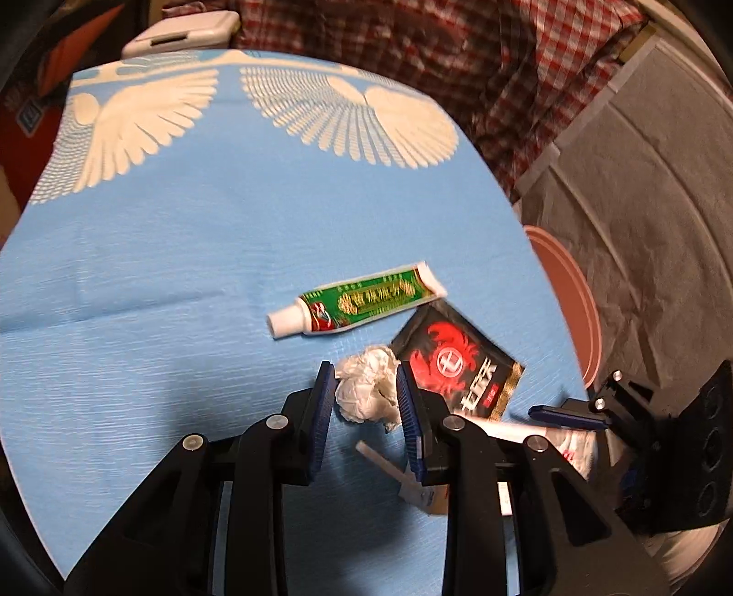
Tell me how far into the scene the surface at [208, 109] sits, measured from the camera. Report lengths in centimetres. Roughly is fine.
About 18 centimetres.
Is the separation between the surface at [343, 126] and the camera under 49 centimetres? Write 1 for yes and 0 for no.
1
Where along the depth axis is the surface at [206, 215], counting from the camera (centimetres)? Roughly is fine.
About 15 centimetres.
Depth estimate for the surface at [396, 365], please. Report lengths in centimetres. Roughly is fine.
About 14 centimetres.
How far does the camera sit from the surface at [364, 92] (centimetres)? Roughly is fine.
About 26 centimetres.
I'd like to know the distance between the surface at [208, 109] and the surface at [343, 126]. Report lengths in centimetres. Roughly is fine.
About 13 centimetres.
